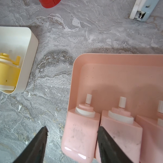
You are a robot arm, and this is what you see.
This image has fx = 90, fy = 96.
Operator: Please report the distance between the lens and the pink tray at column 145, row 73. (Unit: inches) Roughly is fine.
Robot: The camera is 8 in from the pink tray at column 145, row 73.
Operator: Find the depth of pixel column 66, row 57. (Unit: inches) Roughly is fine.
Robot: Close to 10 in.
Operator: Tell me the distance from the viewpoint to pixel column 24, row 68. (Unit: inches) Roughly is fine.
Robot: Approximately 10 in.
